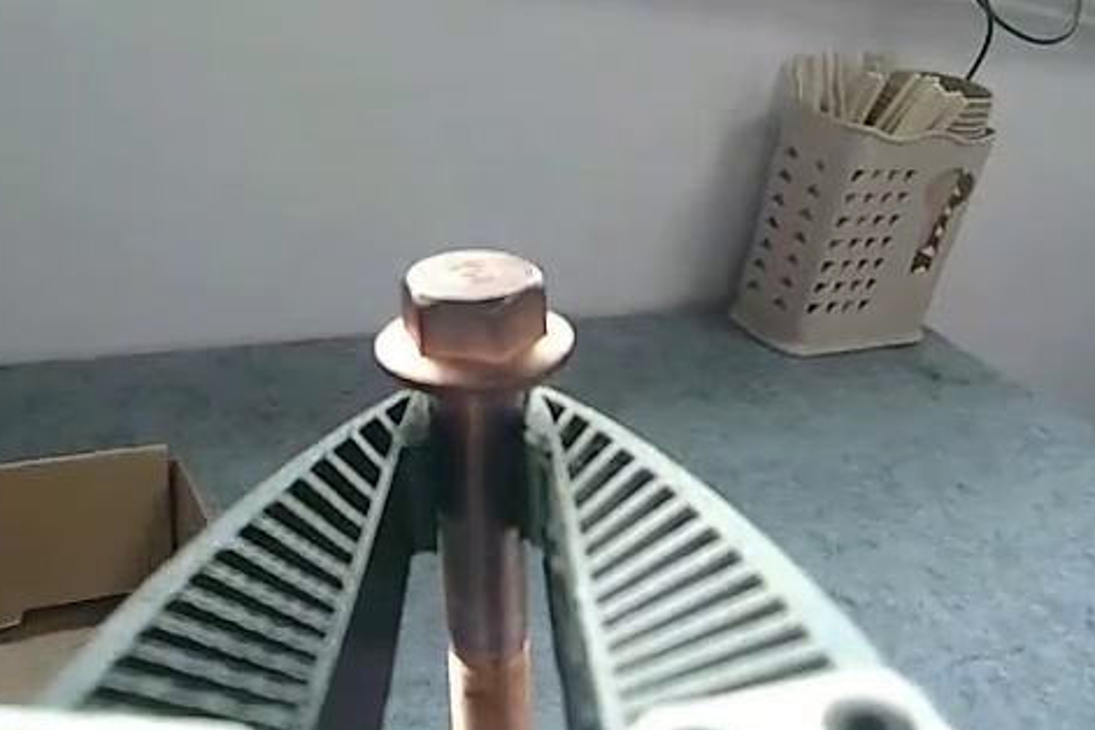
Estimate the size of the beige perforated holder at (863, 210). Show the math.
True size ≈ 15.5 cm
Edge pixels: (827, 351), (886, 135)
Size in pixels = √((886 - 827)² + (351 - 135)²) = 224 px
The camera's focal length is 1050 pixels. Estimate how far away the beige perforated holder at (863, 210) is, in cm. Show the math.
Depth = focal length × true size / size in pixels = 1050 × 15.5 / 224 = 72.7 cm
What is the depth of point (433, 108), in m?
0.557
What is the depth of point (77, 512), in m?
0.355
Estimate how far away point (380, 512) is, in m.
0.108
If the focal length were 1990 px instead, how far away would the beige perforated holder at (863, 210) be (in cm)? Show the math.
Depth = focal length × true size / size in pixels = 1990 × 15.5 / 224 = 137.7 cm
